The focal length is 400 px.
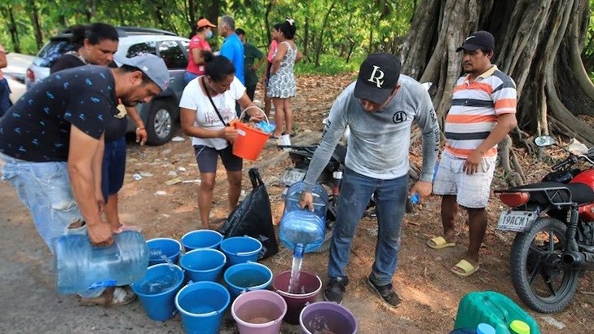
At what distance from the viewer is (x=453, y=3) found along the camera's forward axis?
17.1ft

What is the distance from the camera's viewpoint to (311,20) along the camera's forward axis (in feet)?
60.8

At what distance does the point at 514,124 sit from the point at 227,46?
4.41 meters

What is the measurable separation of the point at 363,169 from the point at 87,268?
6.19ft

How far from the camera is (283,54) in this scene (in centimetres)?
593

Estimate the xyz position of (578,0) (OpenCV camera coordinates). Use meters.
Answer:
(3.72, -2.21, 5.31)

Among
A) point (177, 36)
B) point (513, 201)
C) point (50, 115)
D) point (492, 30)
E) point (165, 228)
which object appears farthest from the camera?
point (177, 36)

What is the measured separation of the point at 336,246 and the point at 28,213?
3321 mm

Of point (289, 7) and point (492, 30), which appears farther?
point (289, 7)

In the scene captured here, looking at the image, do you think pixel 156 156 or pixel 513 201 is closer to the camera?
pixel 513 201

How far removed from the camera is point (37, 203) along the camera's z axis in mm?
2348

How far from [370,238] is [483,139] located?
1.42 meters

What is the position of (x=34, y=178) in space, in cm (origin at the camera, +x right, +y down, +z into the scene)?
(-148, 7, 227)

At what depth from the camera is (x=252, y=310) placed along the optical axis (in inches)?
103

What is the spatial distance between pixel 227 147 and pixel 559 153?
15.9 feet

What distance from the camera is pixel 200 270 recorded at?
2.80m

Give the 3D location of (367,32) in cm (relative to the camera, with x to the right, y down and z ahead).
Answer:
(332, -628, 1880)

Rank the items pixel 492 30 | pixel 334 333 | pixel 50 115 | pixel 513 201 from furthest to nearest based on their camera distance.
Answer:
1. pixel 492 30
2. pixel 513 201
3. pixel 334 333
4. pixel 50 115

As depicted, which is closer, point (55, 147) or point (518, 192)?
point (55, 147)

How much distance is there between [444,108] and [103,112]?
4.49 m

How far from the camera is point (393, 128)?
8.50 ft

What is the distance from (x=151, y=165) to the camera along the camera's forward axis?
18.6ft

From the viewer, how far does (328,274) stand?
10.1 ft
